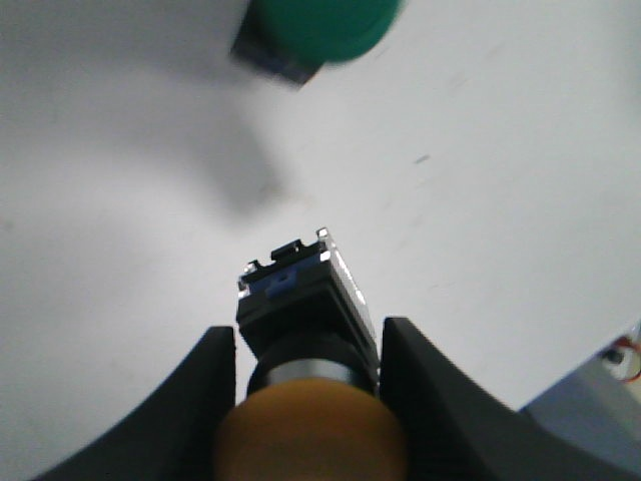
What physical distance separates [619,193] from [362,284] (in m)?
0.14

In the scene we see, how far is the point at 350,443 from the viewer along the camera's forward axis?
0.08m

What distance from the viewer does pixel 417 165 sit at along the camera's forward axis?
0.23 m

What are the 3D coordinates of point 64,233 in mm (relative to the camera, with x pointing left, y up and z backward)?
(104, -6, -200)

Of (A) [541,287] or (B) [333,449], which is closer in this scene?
(B) [333,449]

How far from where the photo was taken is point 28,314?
20.5 centimetres

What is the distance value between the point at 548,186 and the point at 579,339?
9.2cm

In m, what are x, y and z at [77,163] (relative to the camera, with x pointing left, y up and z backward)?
(0.096, 0.021, -0.195)

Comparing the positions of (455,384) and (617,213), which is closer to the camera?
(455,384)

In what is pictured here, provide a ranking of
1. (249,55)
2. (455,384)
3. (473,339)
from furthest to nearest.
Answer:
(473,339), (249,55), (455,384)

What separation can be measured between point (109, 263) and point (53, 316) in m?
0.03

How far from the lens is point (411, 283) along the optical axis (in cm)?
24.3

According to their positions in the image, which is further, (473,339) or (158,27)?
(473,339)

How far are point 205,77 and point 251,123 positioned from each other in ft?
0.08

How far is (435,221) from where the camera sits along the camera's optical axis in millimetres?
238

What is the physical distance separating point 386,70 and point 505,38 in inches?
2.22

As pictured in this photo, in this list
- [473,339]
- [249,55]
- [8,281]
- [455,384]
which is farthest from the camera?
[473,339]

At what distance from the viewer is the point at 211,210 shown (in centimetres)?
21.1

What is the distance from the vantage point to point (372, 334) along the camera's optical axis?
0.13 m

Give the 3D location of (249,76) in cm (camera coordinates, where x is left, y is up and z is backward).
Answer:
(2.9, 5.8, -20.0)

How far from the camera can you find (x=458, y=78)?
0.22 metres

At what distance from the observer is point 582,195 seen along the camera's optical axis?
25.3 centimetres

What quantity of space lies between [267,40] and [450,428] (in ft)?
0.42
